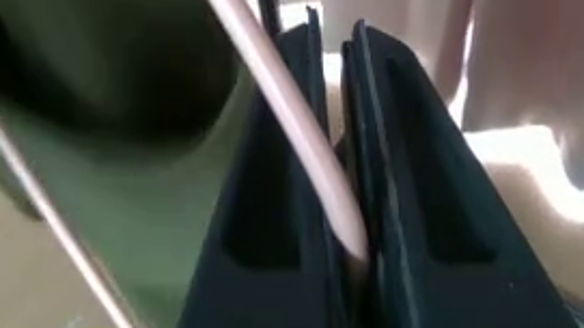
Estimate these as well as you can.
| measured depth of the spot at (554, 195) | 104 cm. |
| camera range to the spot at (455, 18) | 96 cm. |
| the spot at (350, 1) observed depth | 104 cm. |
